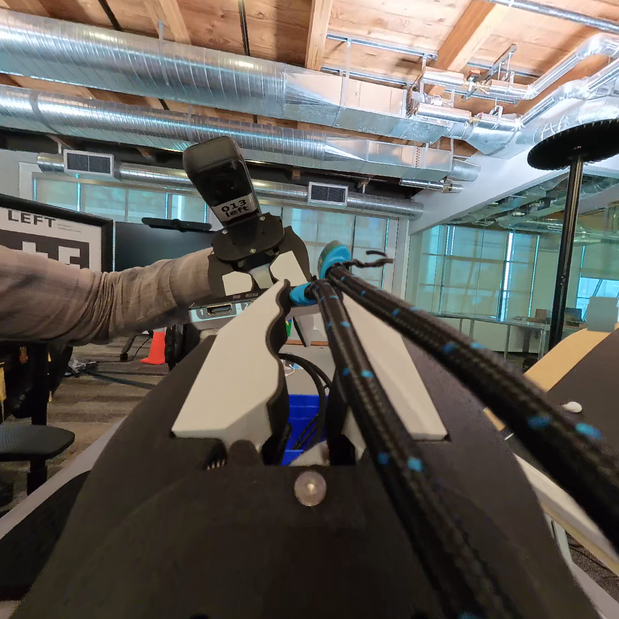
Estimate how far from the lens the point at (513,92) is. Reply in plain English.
It's 2.4 meters away.
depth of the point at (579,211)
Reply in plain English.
Its depth is about 3.4 meters.
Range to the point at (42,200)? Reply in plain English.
4.5 meters.
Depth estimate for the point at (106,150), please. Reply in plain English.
Maybe 4.1 meters.
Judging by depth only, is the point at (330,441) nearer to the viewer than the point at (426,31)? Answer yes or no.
yes
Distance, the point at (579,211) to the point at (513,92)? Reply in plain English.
Best guess: 2.1 meters.
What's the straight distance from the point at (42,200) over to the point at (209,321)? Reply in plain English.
My estimate is 6.5 meters.
